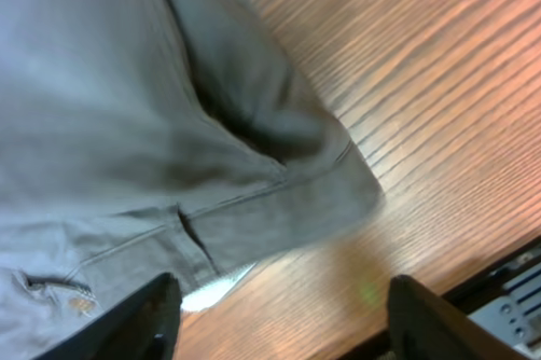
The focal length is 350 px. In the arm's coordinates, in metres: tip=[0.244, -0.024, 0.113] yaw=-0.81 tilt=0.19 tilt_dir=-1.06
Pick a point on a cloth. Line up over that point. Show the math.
Cloth: at (151, 156)
Where the gripper would land: (245, 131)
Error right in the picture ≈ -0.053 m
Error up in the picture ≈ -0.011 m
Picture right, in the arm's axes = (cos(yaw), sin(yaw)) = (cos(-0.81), sin(-0.81)) = (0.689, -0.724)
Picture up, in the arm's axes = (-sin(yaw), cos(yaw)) = (0.724, 0.689)
Move = error right × picture right + error up × picture up = -0.053 × (0.689, -0.724) + (-0.011) × (0.724, 0.689) = (-0.044, 0.031) m
Goal = tip + move = (0.244, -0.024) + (-0.044, 0.031) = (0.200, 0.007) m
Distance to move = √((-0.044)² + 0.031²) = 0.054 m
Lined up before moving (within 0.02 m)? 0.054 ≥ 0.02, so no
